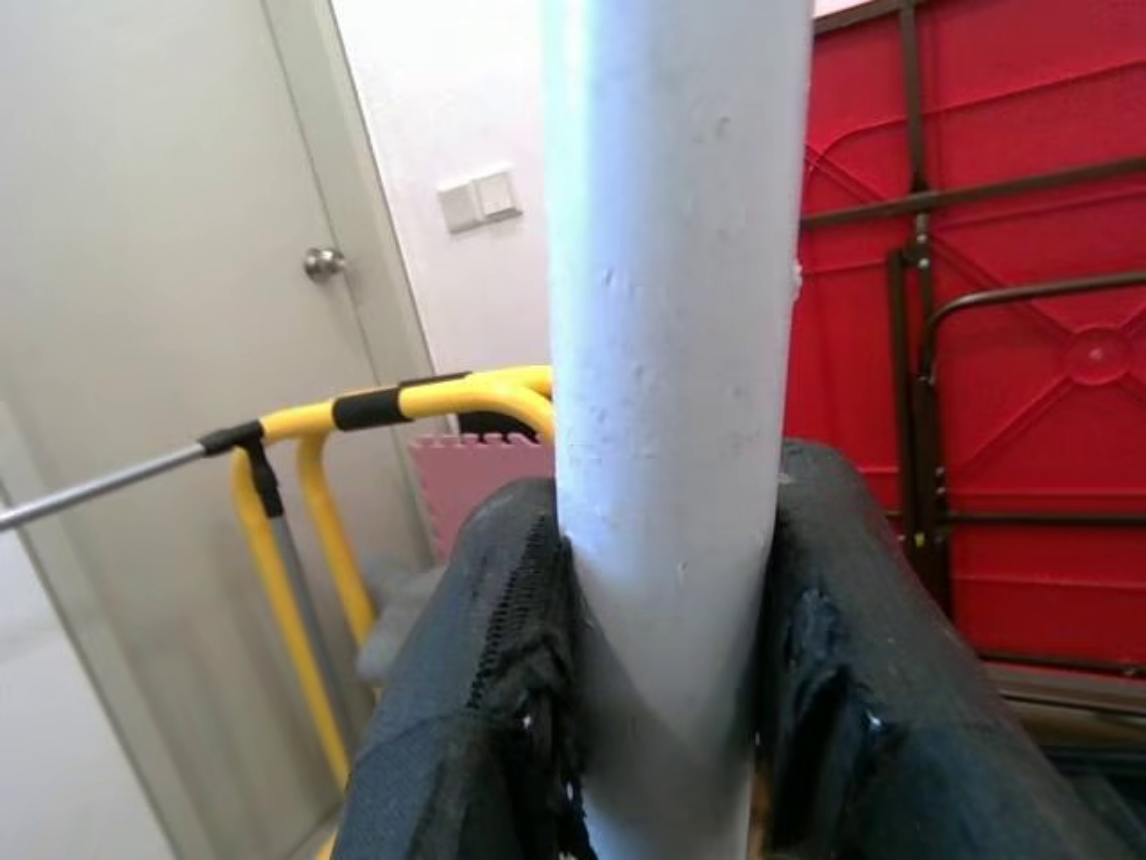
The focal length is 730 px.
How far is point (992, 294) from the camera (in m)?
0.807
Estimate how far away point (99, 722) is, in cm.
88.4
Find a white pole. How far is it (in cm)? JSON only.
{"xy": [654, 291], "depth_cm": 6.0}
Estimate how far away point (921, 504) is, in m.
0.882
